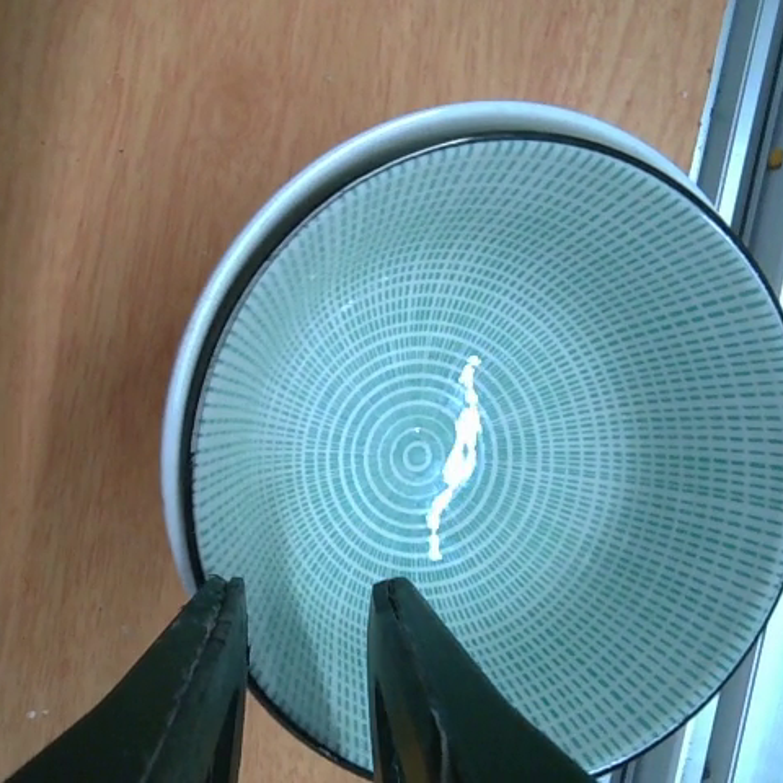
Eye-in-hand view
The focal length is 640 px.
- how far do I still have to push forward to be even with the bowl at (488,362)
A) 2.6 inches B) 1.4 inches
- A
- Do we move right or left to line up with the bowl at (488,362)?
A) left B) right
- B
